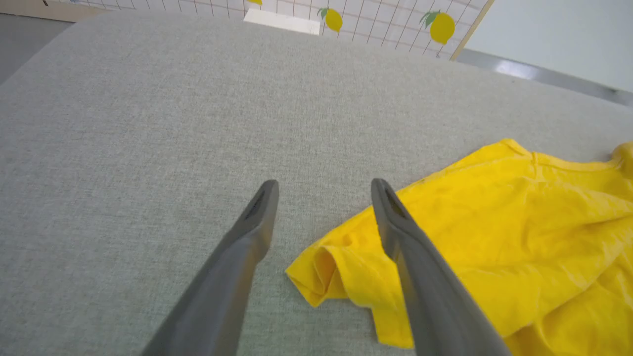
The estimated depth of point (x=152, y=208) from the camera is 15 cm.
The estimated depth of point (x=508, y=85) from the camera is 31 cm.
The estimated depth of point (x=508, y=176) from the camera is 19 cm.
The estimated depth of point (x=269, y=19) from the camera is 72 cm.
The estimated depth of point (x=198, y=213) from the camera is 15 cm.
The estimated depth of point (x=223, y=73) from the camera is 23 cm.
